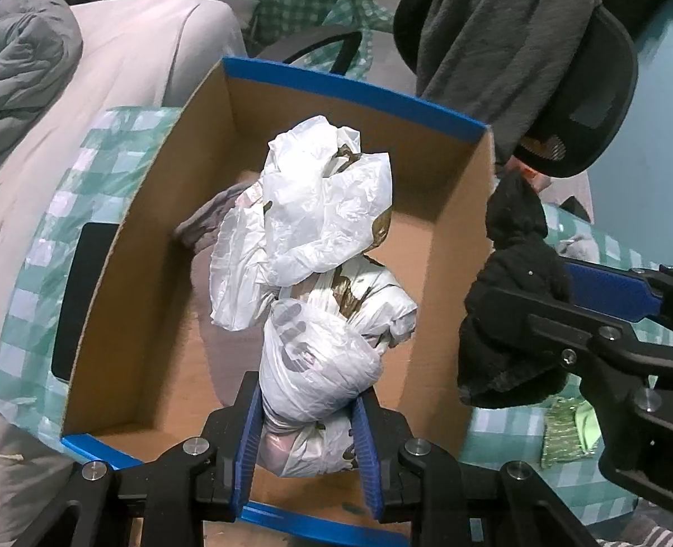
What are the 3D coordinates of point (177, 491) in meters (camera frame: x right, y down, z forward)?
(-0.033, 0.046, 0.056)

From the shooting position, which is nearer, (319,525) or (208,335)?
(319,525)

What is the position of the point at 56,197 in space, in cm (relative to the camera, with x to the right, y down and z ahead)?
(-31.0, -9.2, 28.3)

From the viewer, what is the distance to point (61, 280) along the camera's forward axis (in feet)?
0.85

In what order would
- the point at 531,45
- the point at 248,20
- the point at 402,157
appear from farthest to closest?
the point at 248,20 > the point at 531,45 > the point at 402,157

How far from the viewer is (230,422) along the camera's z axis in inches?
3.36

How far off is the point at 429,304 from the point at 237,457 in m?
0.24

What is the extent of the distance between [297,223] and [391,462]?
0.235 ft

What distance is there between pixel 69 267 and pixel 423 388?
0.34 metres

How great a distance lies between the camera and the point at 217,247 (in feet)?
0.43

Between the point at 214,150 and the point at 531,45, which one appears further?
the point at 531,45

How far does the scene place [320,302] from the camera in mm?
102

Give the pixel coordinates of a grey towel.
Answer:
[507,27]

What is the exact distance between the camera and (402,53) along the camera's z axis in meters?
0.58

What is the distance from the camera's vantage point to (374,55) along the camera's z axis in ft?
4.47

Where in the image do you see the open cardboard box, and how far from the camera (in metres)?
(138, 273), 0.209 metres

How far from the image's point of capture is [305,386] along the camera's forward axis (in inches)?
3.71

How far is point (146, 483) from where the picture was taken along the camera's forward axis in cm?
6.1

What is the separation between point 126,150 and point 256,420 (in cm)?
35.3
